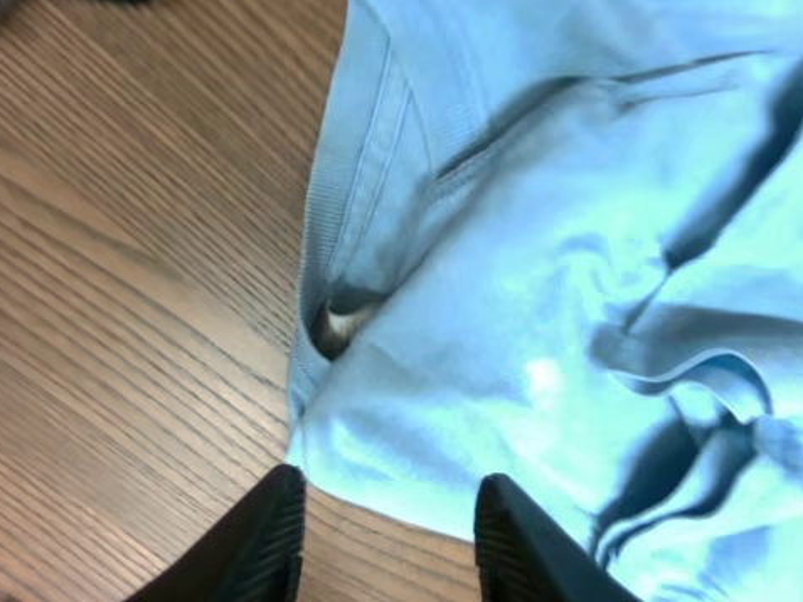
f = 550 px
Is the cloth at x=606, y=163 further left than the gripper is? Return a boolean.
false
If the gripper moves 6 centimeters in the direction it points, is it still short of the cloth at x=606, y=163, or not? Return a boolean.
true
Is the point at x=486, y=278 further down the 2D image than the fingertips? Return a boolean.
false
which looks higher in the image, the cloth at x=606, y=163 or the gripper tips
the cloth at x=606, y=163
